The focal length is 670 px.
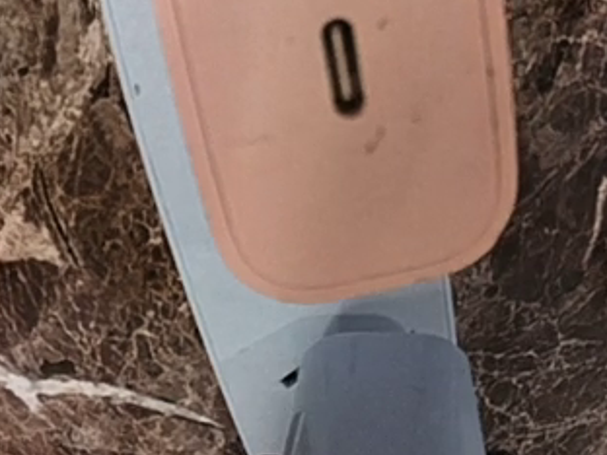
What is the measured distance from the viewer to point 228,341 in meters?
0.116

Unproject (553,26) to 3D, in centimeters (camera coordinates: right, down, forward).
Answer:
(4.9, -3.9, 12.1)

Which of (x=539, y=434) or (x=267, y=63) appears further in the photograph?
(x=539, y=434)

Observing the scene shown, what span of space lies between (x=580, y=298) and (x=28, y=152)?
0.128 metres

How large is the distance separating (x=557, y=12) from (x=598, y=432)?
0.124m

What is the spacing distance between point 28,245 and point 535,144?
10.8cm

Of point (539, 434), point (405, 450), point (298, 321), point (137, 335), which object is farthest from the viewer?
point (539, 434)

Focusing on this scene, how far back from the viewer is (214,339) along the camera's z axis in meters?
0.116

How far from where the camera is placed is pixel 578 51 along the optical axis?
0.405ft

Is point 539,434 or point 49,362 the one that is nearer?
point 49,362

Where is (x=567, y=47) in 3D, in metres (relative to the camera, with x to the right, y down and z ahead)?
(0.053, -0.036, 0.123)

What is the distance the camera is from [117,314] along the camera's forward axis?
141mm

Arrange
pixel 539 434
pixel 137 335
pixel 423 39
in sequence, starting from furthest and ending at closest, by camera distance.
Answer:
pixel 539 434
pixel 137 335
pixel 423 39

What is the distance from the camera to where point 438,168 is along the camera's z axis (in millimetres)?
56

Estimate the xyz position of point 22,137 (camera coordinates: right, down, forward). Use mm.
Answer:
(-55, -16, 122)

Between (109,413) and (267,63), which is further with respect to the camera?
(109,413)

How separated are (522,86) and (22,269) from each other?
0.111 meters

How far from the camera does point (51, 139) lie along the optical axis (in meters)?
0.122

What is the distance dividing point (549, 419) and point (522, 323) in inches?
1.48

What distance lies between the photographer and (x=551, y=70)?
125mm

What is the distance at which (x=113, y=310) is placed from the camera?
5.55 inches

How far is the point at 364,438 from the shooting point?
0.079 m

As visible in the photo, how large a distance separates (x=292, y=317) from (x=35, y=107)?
0.062 metres
